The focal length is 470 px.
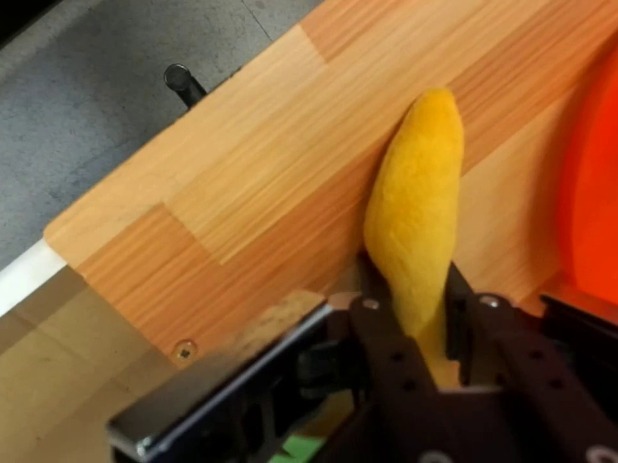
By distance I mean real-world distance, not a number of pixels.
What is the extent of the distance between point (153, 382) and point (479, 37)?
25.1cm

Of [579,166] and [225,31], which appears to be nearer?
[579,166]

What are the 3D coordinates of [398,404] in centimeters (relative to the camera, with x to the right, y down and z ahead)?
(1.6, 3.2, 8.5)

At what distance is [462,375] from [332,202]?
0.077 metres

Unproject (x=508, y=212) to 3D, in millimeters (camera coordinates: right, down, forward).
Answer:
(80, -8, 185)

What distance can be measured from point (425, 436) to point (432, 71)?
0.132 metres

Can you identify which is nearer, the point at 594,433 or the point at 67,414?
the point at 594,433

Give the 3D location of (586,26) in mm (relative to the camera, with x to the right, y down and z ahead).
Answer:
(103, -76, 171)

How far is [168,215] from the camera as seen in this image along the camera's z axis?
0.552 feet

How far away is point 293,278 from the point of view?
0.179 meters

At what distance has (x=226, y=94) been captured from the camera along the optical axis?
0.161 metres

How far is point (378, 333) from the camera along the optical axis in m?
0.113

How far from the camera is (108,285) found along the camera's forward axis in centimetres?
17.1

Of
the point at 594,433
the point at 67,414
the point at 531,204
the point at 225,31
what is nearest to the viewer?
the point at 594,433

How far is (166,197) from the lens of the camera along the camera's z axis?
0.167 m

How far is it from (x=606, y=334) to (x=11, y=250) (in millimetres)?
829

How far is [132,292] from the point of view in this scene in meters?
0.173

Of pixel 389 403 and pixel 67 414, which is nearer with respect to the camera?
pixel 389 403

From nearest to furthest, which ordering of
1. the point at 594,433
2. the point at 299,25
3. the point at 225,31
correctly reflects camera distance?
the point at 594,433 → the point at 299,25 → the point at 225,31

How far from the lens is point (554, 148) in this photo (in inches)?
7.15

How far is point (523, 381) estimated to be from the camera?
0.089 m

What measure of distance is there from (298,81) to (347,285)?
7.7 centimetres

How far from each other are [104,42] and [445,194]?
27.23 inches
